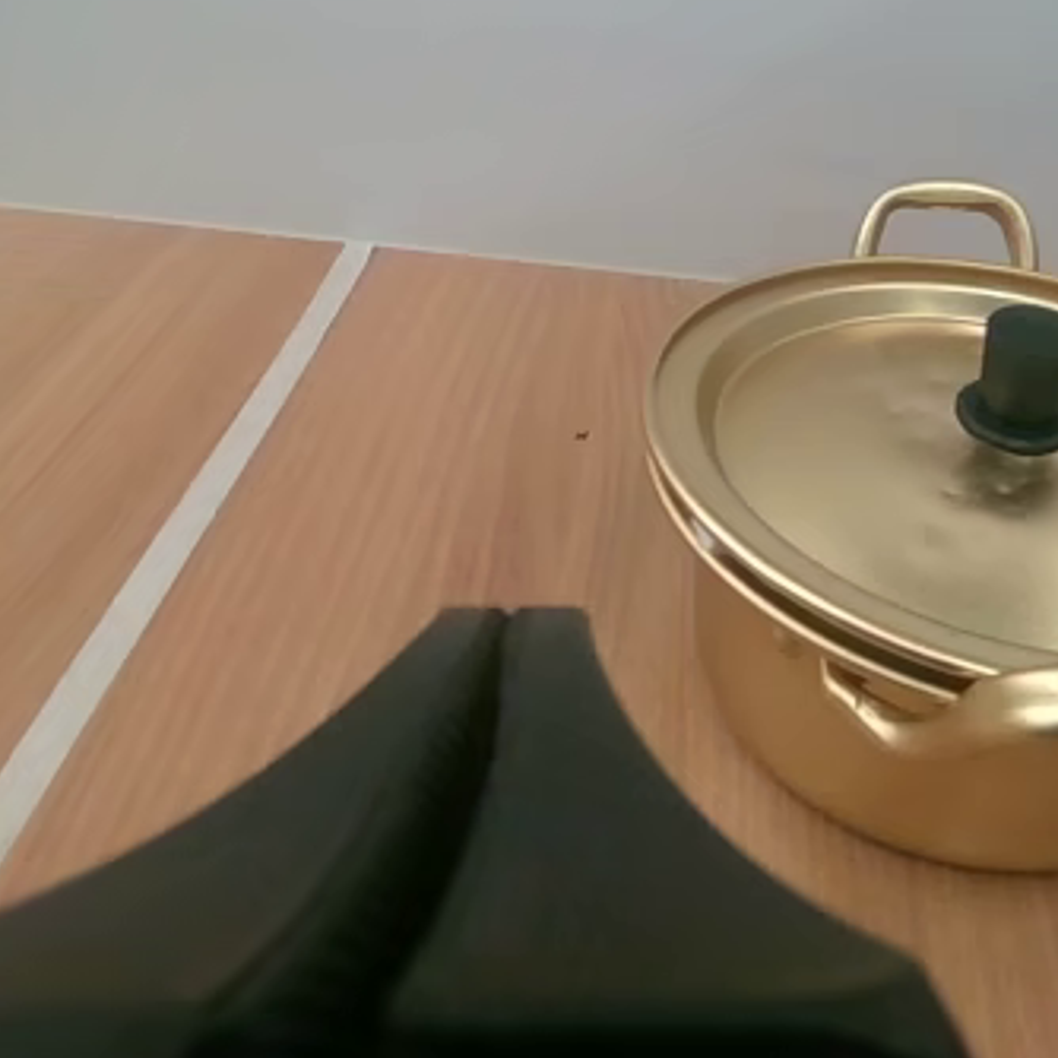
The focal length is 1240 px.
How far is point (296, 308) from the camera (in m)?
0.46
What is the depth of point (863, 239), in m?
0.36
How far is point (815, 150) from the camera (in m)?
0.47
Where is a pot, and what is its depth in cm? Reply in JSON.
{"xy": [1040, 552], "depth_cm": 24.8}
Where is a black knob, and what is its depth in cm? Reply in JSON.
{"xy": [1018, 403], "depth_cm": 27.0}
